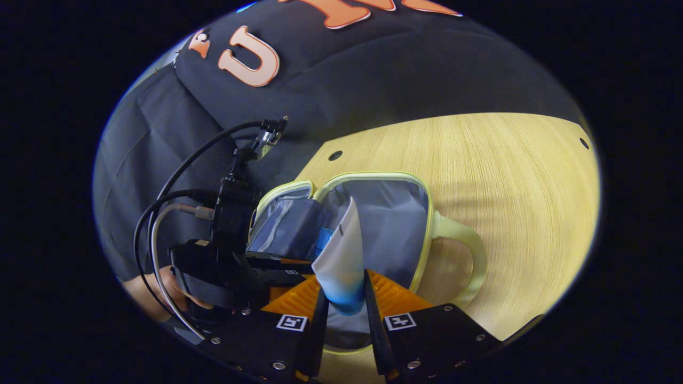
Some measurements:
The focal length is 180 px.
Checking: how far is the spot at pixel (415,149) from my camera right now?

Estimated at 0.344 metres.

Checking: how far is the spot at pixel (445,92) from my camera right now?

Estimated at 0.271 metres.

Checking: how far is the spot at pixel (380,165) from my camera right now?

Estimated at 0.374 metres.

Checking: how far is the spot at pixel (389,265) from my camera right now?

Estimated at 0.206 metres.

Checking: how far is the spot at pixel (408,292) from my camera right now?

Estimated at 0.091 metres.

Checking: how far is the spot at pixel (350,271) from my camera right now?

Estimated at 0.100 metres.

